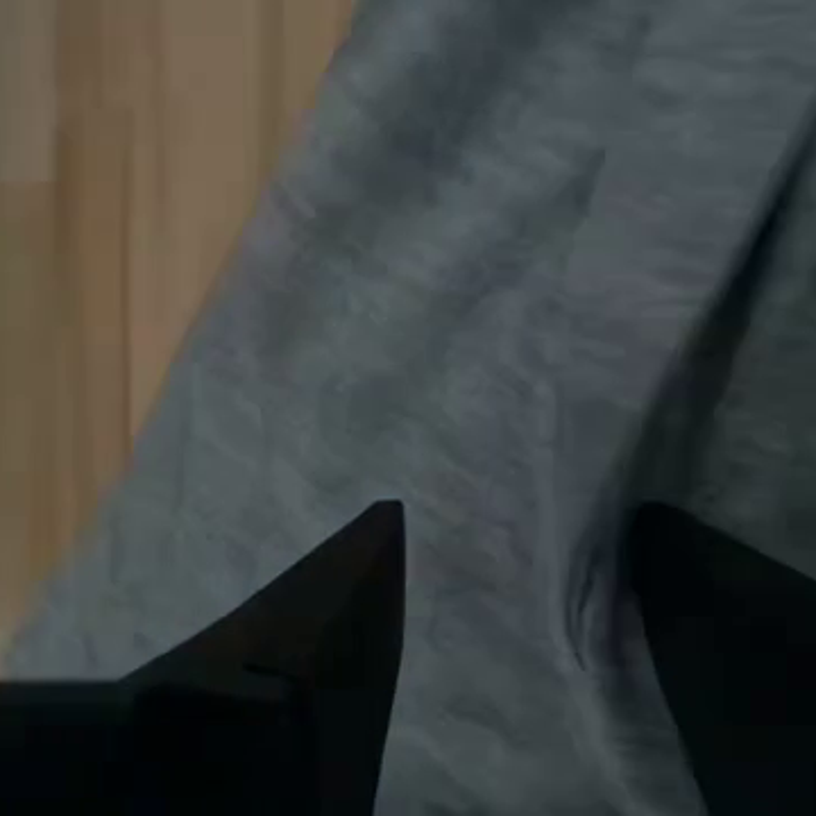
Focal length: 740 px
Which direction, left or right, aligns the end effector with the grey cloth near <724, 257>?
right
